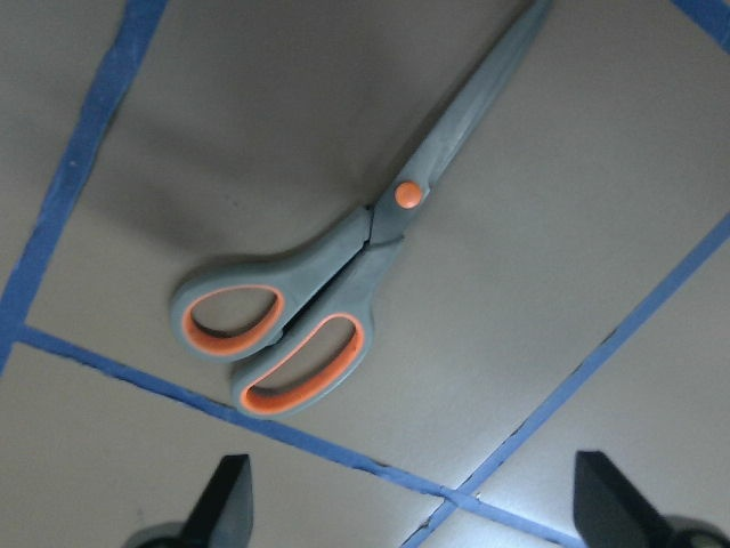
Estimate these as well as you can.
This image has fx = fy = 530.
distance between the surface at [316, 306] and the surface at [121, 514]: 164 millimetres
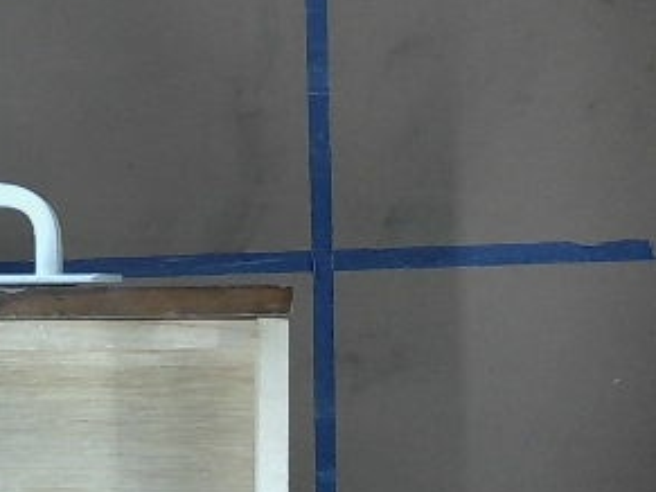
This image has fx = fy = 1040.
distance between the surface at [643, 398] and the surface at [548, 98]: 150 millimetres
